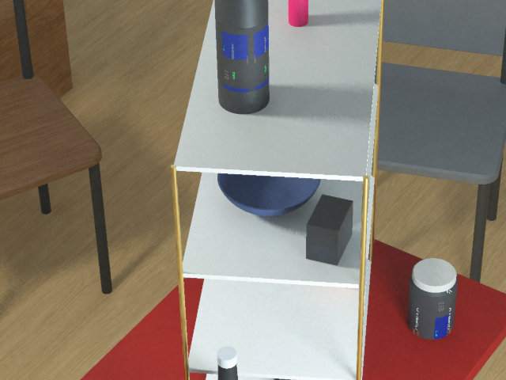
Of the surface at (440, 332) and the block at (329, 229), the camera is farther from the surface at (440, 332).
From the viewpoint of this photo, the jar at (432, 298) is 2.71 metres away.
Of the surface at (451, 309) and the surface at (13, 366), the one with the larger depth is the surface at (13, 366).
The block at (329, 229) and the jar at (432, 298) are 0.49 metres apart.
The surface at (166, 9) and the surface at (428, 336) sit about 2.57 metres from each other.
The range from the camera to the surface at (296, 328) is 2.51 metres.
